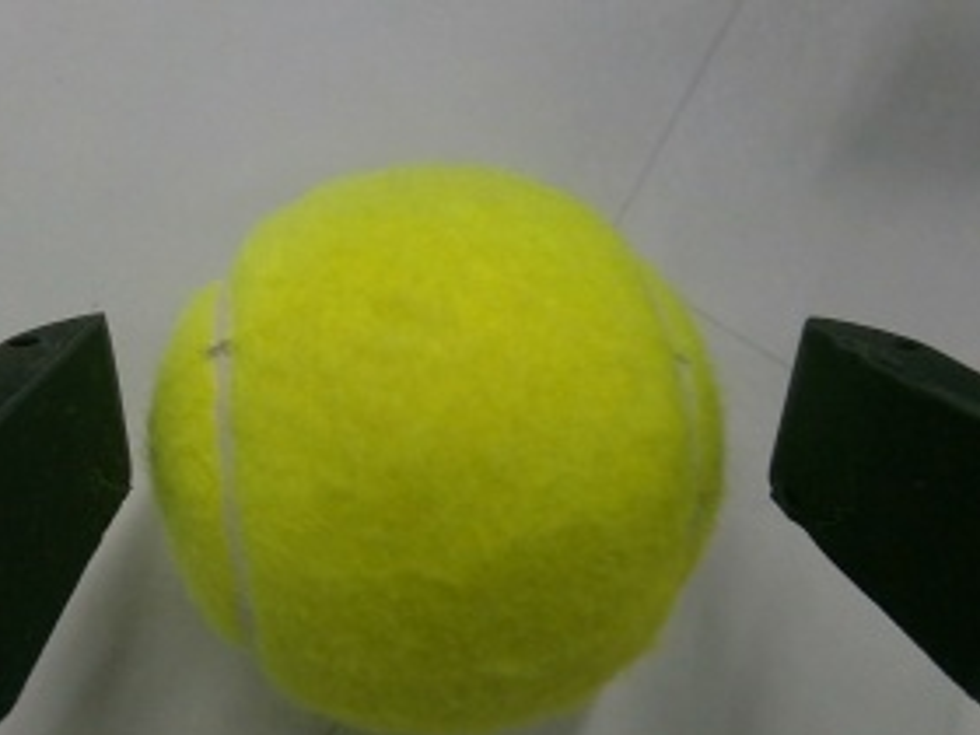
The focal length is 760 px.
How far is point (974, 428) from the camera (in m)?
0.07
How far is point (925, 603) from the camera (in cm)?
7.6
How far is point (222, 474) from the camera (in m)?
0.07
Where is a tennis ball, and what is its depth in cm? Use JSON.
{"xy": [435, 414], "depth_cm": 6.3}
